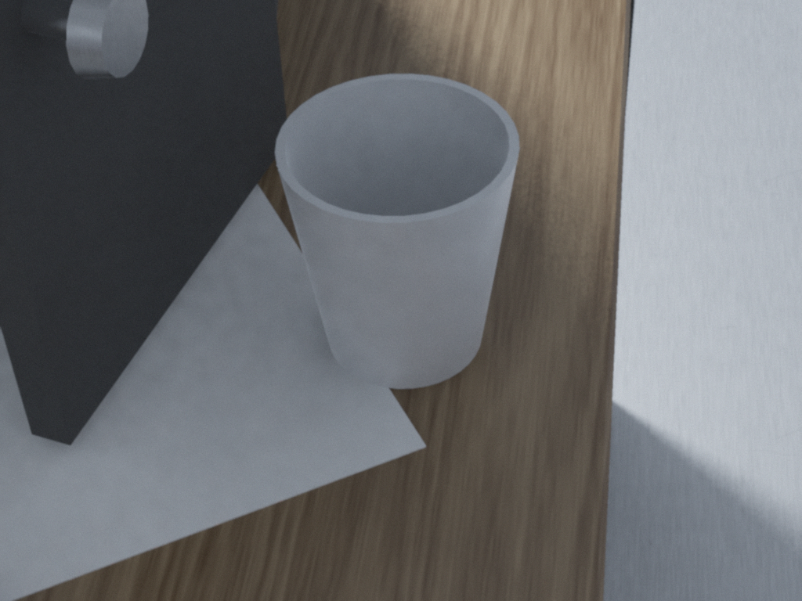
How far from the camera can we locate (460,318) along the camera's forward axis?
1.585 feet

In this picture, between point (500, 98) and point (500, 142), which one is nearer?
point (500, 142)

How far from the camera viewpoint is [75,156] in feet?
1.467

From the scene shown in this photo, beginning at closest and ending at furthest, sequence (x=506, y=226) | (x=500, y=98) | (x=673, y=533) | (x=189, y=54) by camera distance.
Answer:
(x=189, y=54) → (x=506, y=226) → (x=500, y=98) → (x=673, y=533)

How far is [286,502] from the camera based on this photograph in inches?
18.48

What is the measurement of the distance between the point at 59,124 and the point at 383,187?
0.392 feet

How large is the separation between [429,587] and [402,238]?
100 millimetres

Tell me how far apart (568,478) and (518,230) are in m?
0.117

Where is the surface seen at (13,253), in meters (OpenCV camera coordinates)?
(-0.107, -0.013, 0.431)

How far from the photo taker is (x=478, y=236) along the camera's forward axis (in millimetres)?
458

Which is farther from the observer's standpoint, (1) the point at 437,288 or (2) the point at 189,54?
(2) the point at 189,54

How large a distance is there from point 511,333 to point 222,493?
0.371ft

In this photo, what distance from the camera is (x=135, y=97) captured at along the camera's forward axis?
47.3 centimetres

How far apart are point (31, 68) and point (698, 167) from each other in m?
1.335

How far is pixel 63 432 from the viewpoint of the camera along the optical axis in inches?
18.94

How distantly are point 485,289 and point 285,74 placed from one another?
187 mm

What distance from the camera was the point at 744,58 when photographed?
1827 millimetres

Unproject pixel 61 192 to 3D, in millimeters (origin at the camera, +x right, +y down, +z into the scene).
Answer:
(-97, -31, 444)

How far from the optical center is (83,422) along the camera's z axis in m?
0.489

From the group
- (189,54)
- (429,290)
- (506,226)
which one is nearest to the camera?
(429,290)

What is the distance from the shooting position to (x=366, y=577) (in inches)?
17.64

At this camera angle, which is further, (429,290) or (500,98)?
(500,98)

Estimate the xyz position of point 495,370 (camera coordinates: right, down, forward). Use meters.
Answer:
(0.031, 0.023, 0.507)
